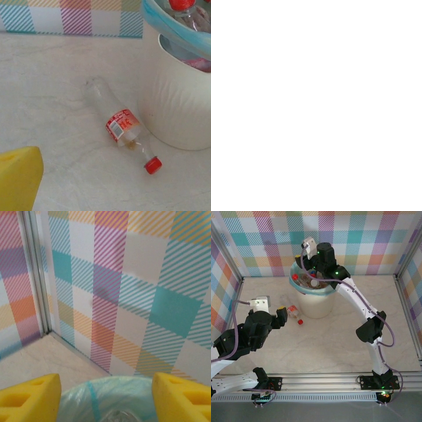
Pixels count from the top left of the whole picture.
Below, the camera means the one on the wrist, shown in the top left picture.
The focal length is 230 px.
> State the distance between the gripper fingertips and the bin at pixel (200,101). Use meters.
approx. 0.267 meters
